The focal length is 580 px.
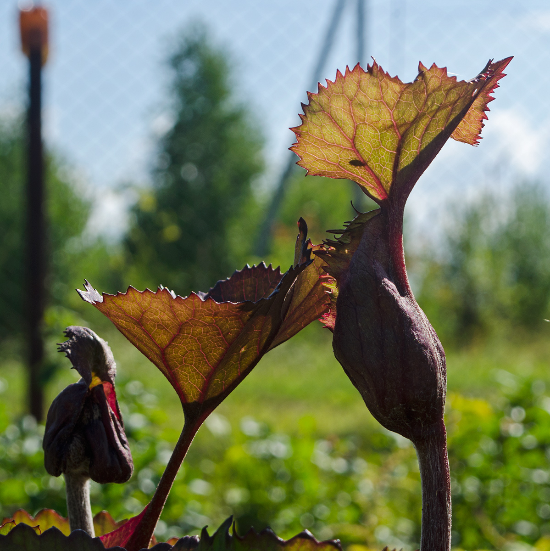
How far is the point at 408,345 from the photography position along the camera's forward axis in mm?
274

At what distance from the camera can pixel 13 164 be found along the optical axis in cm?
1091

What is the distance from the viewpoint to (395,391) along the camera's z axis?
0.28m

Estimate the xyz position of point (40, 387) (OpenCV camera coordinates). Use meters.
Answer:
(-1.02, 0.48, 2.51)

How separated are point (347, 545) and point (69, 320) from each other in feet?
3.73

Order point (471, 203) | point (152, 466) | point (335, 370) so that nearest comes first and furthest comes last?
point (152, 466) < point (335, 370) < point (471, 203)

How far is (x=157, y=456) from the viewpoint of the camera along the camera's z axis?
5.40 feet

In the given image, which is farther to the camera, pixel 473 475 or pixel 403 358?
pixel 473 475

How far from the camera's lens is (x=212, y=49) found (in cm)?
1427

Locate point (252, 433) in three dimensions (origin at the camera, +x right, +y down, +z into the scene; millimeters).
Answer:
(-78, 545, 2002)

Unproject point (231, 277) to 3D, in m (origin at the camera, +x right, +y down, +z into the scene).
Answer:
(-0.03, 0.00, 0.39)

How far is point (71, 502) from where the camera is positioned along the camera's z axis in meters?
0.35

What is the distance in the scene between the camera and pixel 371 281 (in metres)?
0.28

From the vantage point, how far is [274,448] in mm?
1885

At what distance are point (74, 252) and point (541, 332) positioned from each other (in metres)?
8.58

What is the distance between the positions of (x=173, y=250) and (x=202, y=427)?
736cm

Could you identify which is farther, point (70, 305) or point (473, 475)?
point (70, 305)

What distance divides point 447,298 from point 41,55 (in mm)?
8192

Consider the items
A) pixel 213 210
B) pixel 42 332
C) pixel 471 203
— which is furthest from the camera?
pixel 213 210

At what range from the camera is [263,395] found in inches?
189

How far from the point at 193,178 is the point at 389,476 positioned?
1168cm

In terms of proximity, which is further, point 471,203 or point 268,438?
point 471,203

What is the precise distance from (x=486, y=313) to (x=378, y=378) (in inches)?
400
